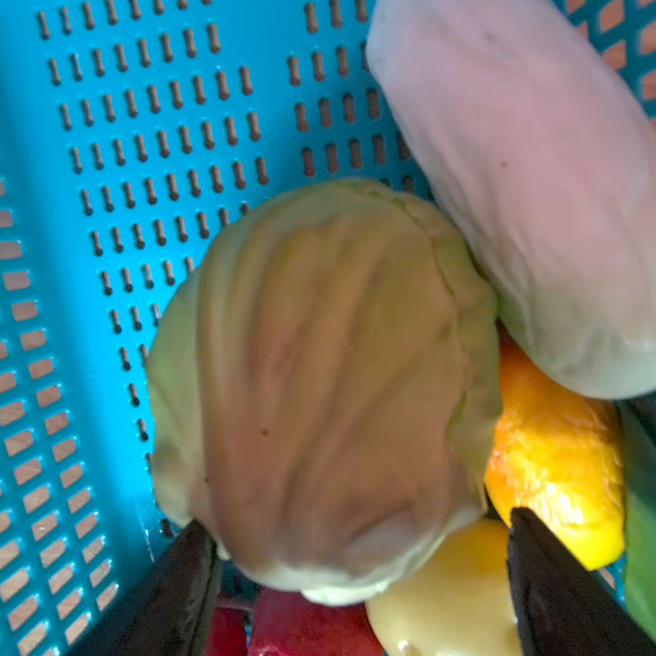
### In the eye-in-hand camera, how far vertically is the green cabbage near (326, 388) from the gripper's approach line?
Just 3.9 centimetres up.

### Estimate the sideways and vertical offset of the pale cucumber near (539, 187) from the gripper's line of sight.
It needs 4.0 centimetres to the right and 6.8 centimetres up.

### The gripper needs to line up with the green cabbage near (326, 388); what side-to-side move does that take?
Best guess: 0.6 centimetres to the left.

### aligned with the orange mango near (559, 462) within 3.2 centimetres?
no

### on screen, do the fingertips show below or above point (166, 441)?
The fingertips appear below point (166, 441) in the shot.

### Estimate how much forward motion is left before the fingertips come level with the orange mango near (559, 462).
It's 2.3 centimetres.

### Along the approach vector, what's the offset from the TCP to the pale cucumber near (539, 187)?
2.7 centimetres ahead.

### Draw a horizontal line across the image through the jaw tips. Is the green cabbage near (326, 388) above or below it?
In the image, the green cabbage near (326, 388) is above the jaw tips.

